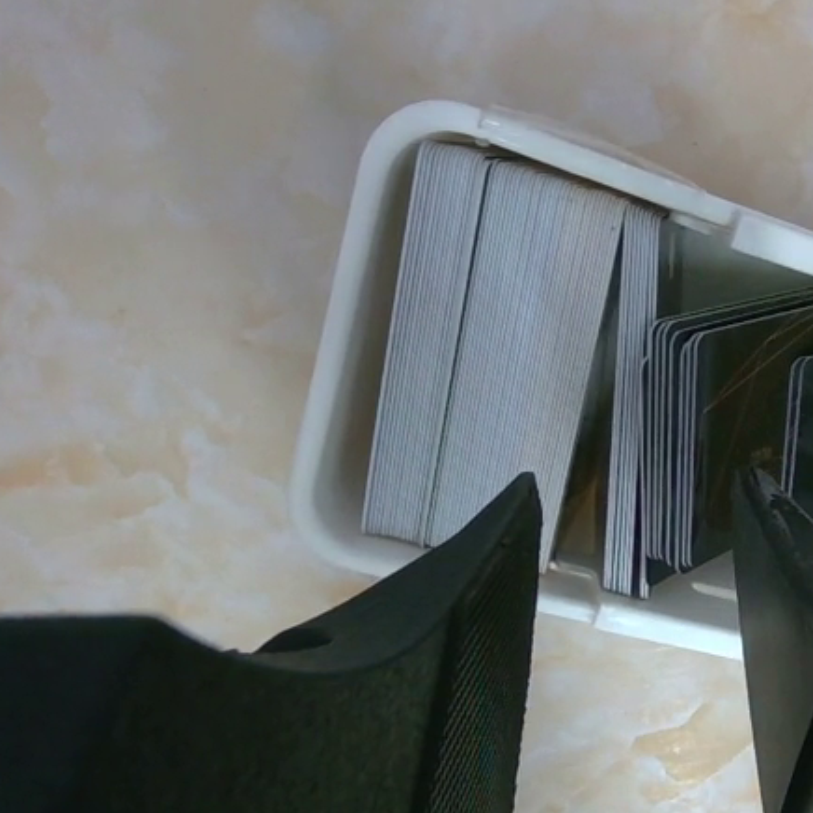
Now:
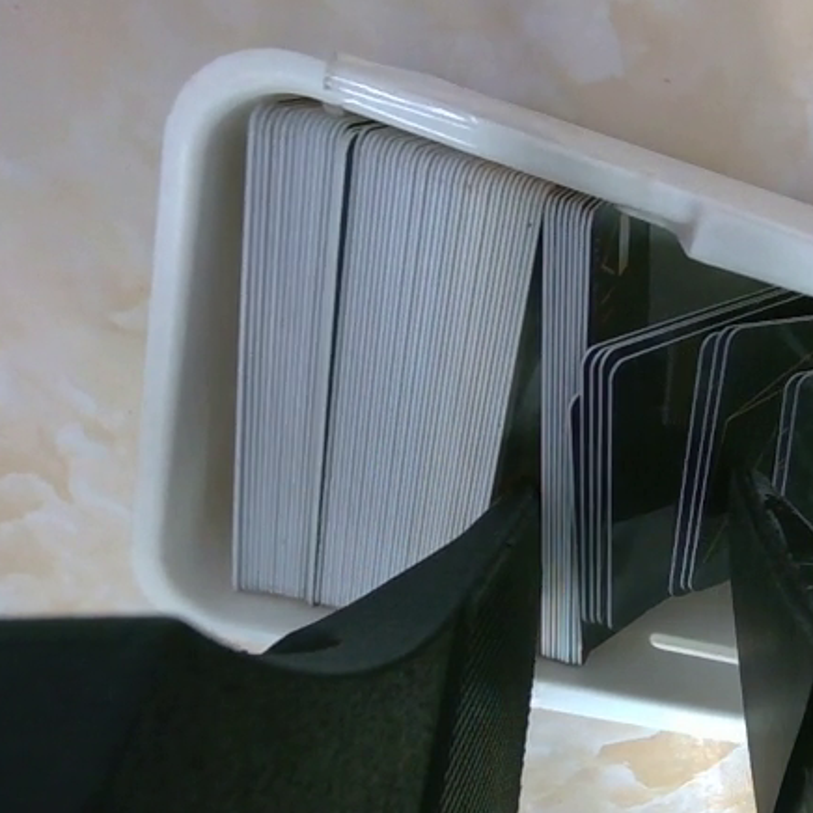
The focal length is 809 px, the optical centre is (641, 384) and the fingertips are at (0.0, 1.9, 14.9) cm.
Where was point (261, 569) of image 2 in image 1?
[386, 515]
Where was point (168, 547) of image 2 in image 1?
[318, 496]
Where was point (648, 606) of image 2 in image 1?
[709, 556]
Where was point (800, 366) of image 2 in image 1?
[808, 349]
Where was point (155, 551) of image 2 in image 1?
[310, 499]
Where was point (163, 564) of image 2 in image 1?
[315, 509]
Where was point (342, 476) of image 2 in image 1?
[458, 428]
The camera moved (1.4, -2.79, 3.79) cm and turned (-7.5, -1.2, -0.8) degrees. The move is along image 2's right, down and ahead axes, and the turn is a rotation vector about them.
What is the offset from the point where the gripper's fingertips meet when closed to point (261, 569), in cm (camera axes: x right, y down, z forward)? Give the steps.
Same point in image 1: (386, 515)
Lens distortion: small
Corrected for the turn = (386, 515) rotated by (7.5, 1.2, 0.8) degrees = (406, 404)
Disparity in y = 404 - 569 = -165 px
Pixels from centre = 404 - 384 = 20 px
Depth = (focal length * move down - pixels from centre * move ahead) / disparity = (809 * (-2.79) - 20 * 3.79) / (-165) = (-2257.11 - 75.8) / (-165) = -2332.91 / (-165) = 14.1 cm
Right of the camera = (x - centre x) * depth / focal length = (261 - 641) * 14.1 / 809 = -6.6 cm
Down from the camera = (y - centre y) * depth / focal length = (569 - 384) * 14.1 / 809 = 3.2 cm
From the fingertips = (right, down, depth) - fingertips = (-6.6, 3.2, 14.1) - (0.0, 1.9, 14.9) = (-6.6, 1.3, -0.8) cm
Between the fingers? no
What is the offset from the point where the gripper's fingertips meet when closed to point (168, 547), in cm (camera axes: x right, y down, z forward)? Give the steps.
Same point in image 1: (318, 496)
Lens distortion: small
Corrected for the turn = (318, 496) rotated by (7.5, 1.2, 0.8) degrees = (340, 385)
Disparity in x = 340 - 168 = 172 px
Pixels from centre = 340 - 641 = -301 px
Depth = (focal length * move right - pixels from centre * move ahead) / disparity = (809 * 1.4 - (-301) * 3.79) / 172 = (1132.6 - (-1140.79)) / 172 = 2273.39 / 172 = 13.2 cm
Right of the camera = (x - centre x) * depth / focal length = (168 - 641) * 13.2 / 809 = -7.7 cm
Down from the camera = (y - centre y) * depth / focal length = (547 - 384) * 13.2 / 809 = 2.7 cm
From the fingertips = (right, down, depth) - fingertips = (-7.7, 2.7, 13.2) - (0.0, 1.9, 14.9) = (-7.7, 0.8, -1.7) cm
Between the fingers? no
